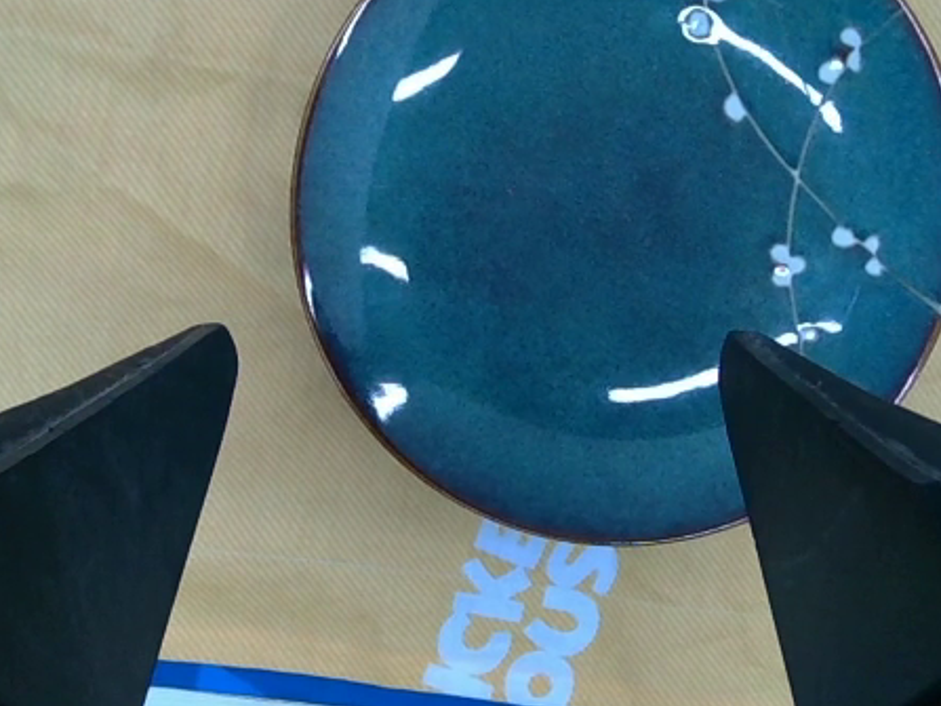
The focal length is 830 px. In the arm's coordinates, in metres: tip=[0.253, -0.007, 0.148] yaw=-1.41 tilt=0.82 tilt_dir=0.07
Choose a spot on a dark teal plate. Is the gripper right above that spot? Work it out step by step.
Dark teal plate: at (630, 121)
Spot straight below the gripper: (456, 275)
Gap right in the picture ≈ 0.057 m
Gap up in the picture ≈ 0.052 m
Picture right, in the arm's axes = (cos(yaw), sin(yaw)) = (cos(-1.41), sin(-1.41)) = (0.160, -0.987)
Picture up, in the arm's axes = (-sin(yaw), cos(yaw)) = (0.987, 0.160)
Move = gap right × picture right + gap up × picture up = 0.057 × (0.160, -0.987) + 0.052 × (0.987, 0.160) = (0.060, -0.048) m
Target = tip + move = (0.253, -0.007) + (0.060, -0.048) = (0.313, -0.055) m
Length of the move = √(0.060² + (-0.048)²) = 0.077 m
Lined up (within 0.02 m)? 0.077 ≥ 0.02, so no
